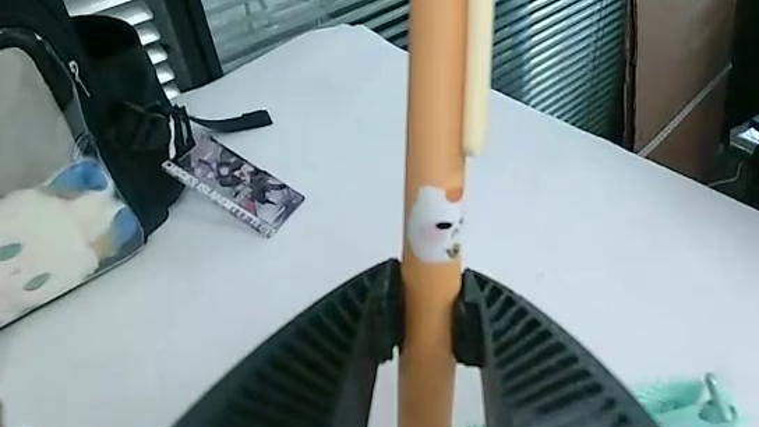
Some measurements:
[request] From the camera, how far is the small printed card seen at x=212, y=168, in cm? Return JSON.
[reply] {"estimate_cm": 47.8}
